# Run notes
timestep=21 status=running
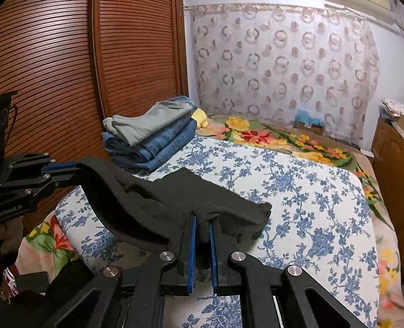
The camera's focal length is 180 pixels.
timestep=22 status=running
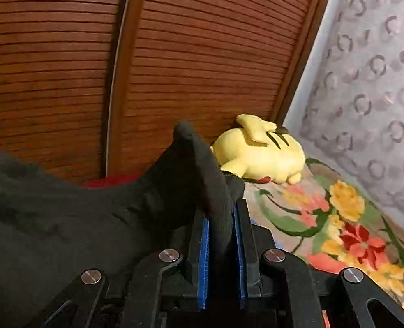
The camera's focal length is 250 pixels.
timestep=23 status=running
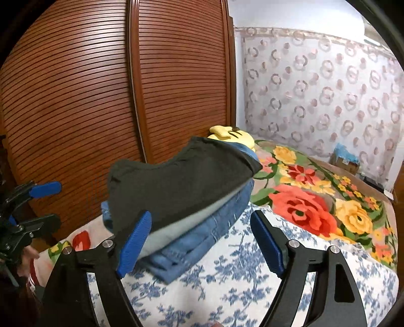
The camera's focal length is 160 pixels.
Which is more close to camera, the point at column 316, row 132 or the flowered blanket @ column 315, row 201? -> Should be the flowered blanket @ column 315, row 201.
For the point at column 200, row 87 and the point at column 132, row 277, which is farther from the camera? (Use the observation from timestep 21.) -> Looks like the point at column 200, row 87.
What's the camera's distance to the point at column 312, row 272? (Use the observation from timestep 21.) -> Around 225 mm.
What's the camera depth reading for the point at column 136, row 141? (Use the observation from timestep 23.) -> 837 mm, roughly.
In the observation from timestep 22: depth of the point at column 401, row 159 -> About 1047 mm from the camera.
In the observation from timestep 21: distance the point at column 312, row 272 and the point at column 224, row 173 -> I get 322 mm.
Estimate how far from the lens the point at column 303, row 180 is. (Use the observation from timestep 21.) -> Estimated at 434 mm.
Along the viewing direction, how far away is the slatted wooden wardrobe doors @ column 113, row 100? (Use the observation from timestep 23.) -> 655 mm.
